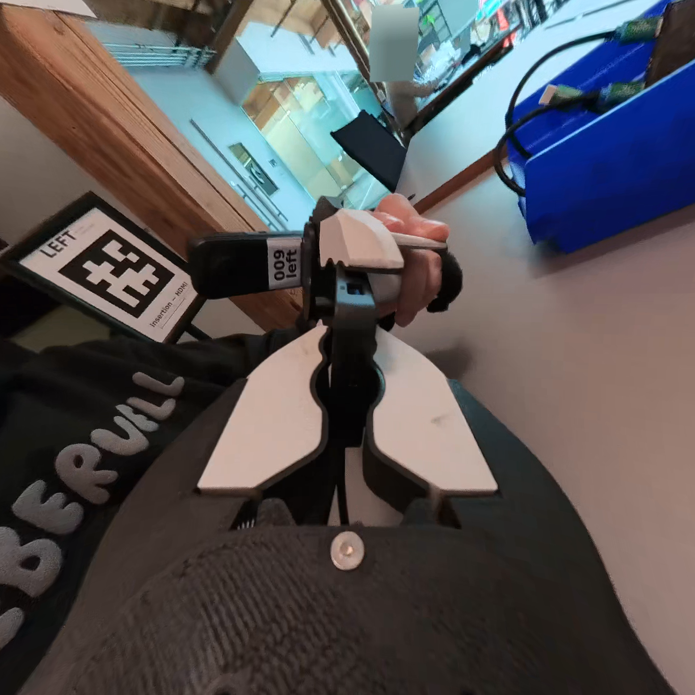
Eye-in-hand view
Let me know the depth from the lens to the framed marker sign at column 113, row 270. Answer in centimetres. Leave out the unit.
63.0

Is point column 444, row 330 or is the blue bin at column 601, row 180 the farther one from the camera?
point column 444, row 330

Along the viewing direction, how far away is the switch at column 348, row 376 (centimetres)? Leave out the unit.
9.9

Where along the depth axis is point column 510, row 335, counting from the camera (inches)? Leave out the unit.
10.4

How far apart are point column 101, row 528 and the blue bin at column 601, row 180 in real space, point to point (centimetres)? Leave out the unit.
50.2

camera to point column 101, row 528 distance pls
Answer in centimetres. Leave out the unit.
25.0

